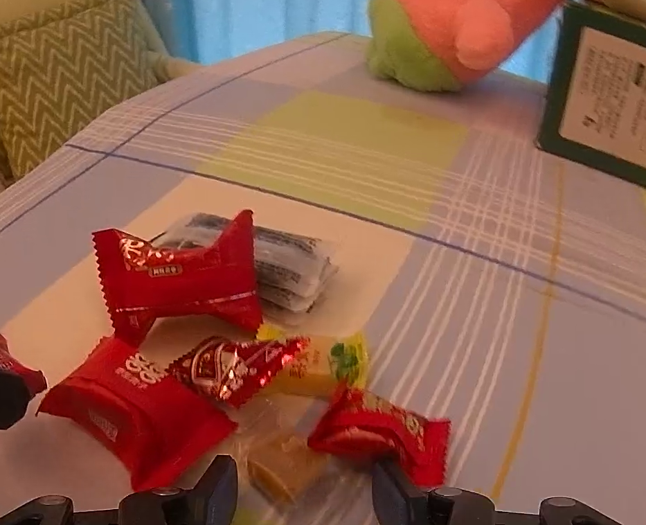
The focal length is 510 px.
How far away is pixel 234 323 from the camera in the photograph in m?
0.205

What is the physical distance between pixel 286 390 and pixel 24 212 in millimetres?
218

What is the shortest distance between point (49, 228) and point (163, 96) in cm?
20.1

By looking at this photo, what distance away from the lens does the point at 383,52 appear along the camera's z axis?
1.510 feet

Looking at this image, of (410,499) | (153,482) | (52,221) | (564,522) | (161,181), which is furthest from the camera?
(161,181)

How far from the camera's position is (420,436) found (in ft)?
0.540

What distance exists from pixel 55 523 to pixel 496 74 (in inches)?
23.47

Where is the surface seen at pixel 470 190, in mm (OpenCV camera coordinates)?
(92, -47, 317)

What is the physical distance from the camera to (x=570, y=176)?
13.95 inches

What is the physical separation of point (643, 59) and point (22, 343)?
0.429 m

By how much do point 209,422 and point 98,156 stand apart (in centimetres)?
25.1

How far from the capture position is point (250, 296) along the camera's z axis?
0.674 ft

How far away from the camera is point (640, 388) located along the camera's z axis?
0.199 m

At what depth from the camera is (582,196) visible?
33.0 centimetres

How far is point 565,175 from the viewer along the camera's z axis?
35.4 centimetres

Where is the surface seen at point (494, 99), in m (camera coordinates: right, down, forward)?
(0.166, -0.163, 0.473)

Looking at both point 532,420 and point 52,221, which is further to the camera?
point 52,221

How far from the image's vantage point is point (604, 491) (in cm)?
16.0

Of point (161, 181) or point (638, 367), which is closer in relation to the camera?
point (638, 367)

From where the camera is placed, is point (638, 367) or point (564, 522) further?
point (638, 367)

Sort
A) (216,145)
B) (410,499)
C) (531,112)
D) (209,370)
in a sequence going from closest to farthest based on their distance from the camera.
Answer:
1. (410,499)
2. (209,370)
3. (216,145)
4. (531,112)

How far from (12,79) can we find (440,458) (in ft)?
3.369

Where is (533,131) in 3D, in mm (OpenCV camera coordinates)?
(180, -117, 415)
